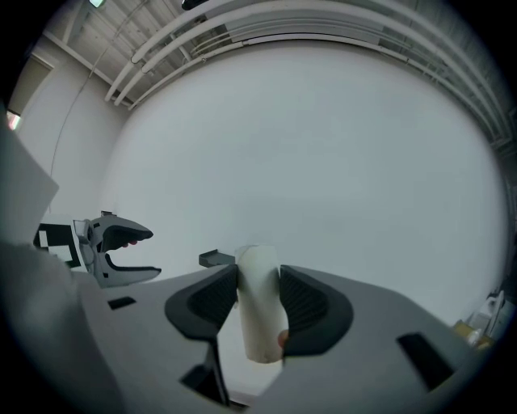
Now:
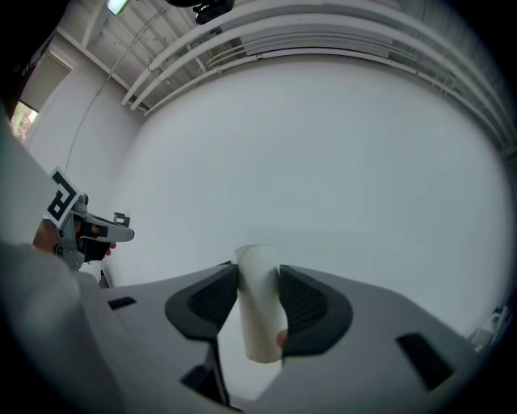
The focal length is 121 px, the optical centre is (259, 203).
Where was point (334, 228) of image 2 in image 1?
[326, 207]
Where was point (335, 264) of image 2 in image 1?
[329, 246]
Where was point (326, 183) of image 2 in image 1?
[315, 160]
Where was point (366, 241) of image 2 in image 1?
[361, 220]
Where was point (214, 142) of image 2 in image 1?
[197, 127]
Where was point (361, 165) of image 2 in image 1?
[351, 142]
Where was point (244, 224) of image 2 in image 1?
[229, 208]
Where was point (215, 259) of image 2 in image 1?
[203, 247]
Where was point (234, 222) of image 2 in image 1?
[219, 207]
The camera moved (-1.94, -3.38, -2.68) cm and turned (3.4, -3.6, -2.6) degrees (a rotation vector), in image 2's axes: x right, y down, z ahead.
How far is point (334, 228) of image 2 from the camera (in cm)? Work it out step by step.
In image 1: (326, 207)
Lens distortion: too large to triangulate
Estimated depth ≈ 29.8 cm
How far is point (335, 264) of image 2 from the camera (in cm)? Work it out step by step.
In image 1: (329, 246)
Lens distortion: too large to triangulate
Estimated depth ≈ 27.4 cm
